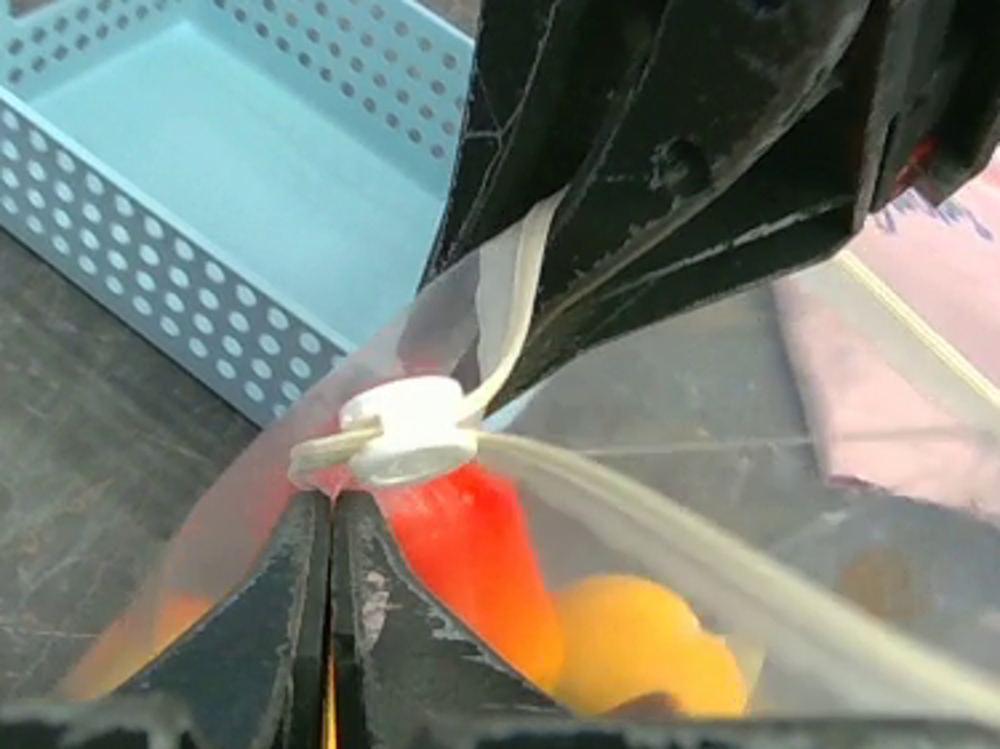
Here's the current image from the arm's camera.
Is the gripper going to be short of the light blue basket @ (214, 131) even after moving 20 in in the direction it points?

nope

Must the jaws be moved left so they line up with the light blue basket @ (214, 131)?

yep

